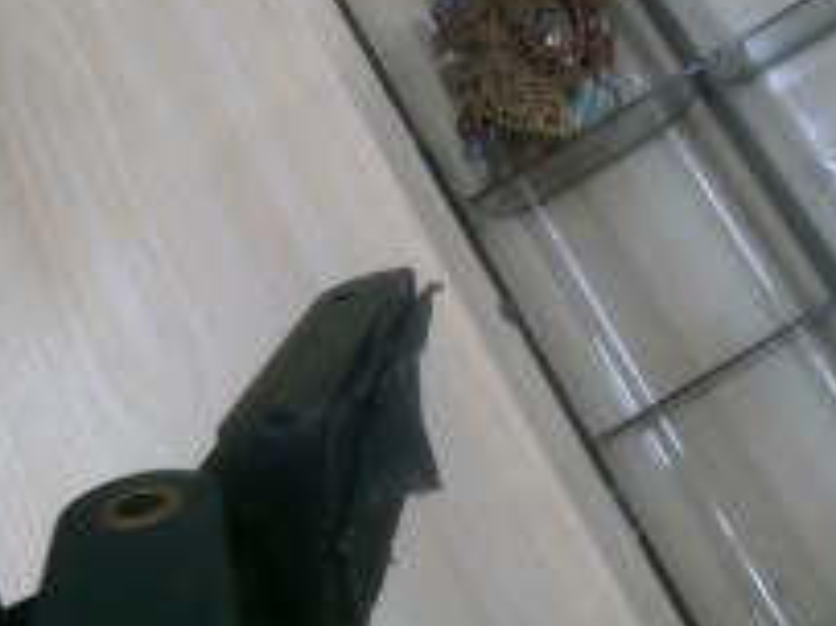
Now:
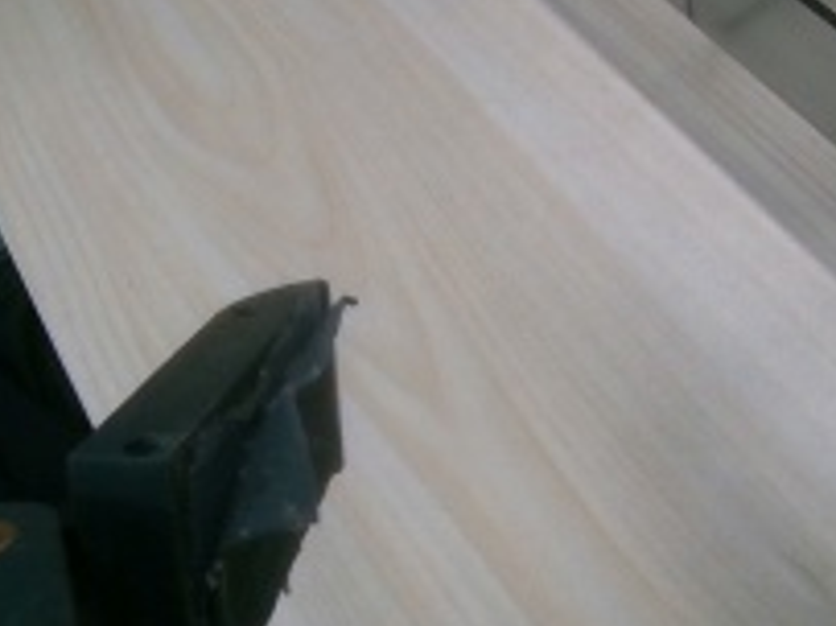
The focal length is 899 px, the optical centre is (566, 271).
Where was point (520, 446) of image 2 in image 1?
out of view
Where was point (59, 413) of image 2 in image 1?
hidden
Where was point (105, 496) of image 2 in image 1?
on the gripper
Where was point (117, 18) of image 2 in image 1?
[55, 232]
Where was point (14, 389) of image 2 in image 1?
out of view
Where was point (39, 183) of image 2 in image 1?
out of view
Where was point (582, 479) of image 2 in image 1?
out of view
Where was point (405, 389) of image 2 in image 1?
out of view
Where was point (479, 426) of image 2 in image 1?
out of view
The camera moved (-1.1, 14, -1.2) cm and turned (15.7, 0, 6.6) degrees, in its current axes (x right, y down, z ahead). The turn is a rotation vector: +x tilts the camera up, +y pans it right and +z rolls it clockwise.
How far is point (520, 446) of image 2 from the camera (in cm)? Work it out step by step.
Match in image 1: out of view, so can't triangulate
Depth ≈ 17.0 cm
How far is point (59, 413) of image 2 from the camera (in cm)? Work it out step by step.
Match in image 1: hidden, so can't triangulate
Depth ≈ 30.3 cm
